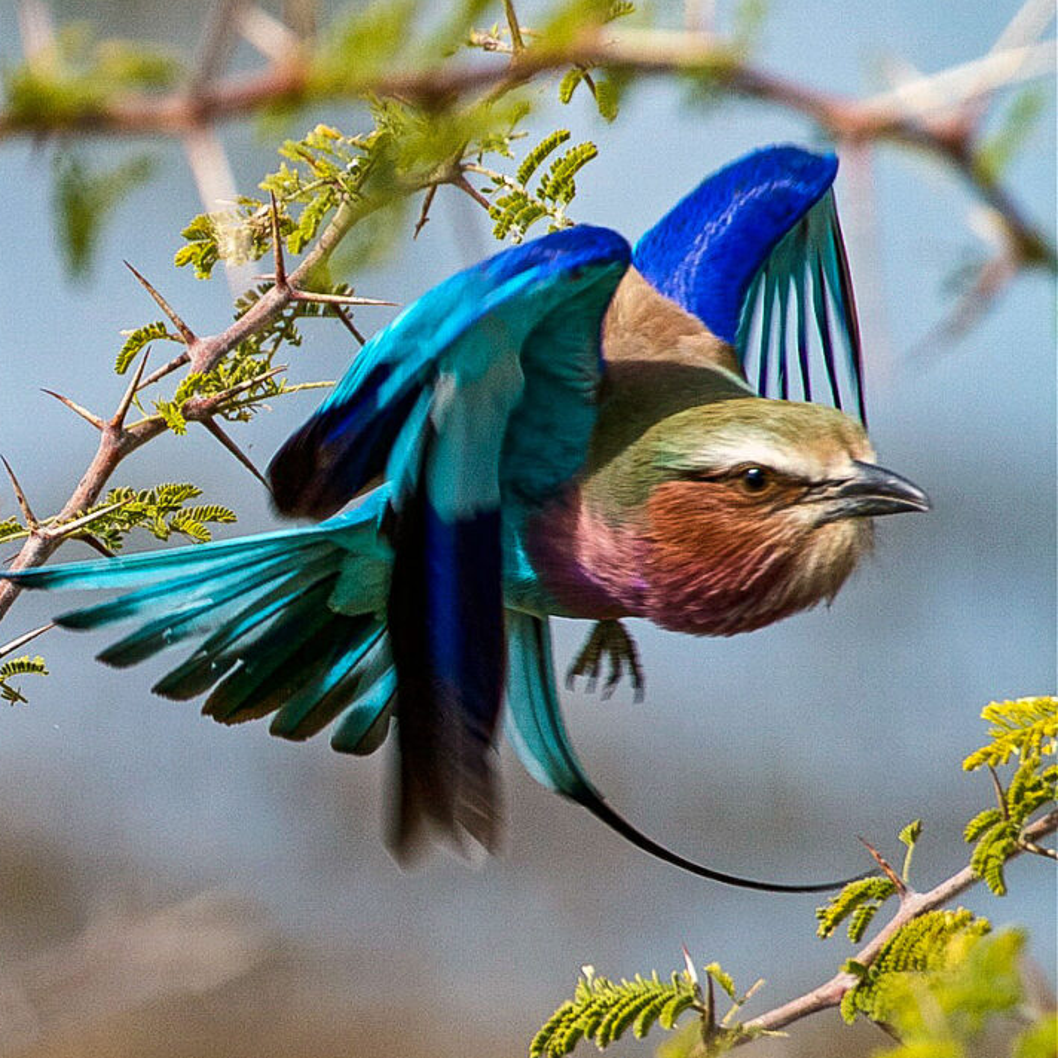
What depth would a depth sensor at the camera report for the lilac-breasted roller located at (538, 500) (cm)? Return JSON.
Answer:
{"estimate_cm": 86.0}
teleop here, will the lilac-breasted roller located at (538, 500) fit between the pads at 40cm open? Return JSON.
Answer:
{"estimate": true}
